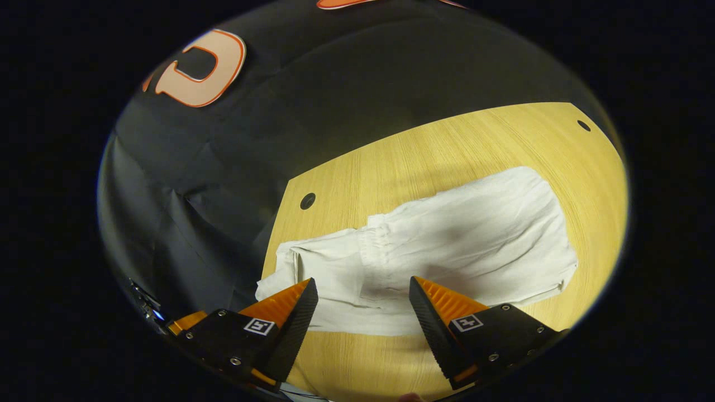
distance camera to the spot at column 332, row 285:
10.4 inches.
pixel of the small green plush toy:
Not found.
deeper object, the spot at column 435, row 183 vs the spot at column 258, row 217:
The spot at column 258, row 217.
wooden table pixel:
column 435, row 151
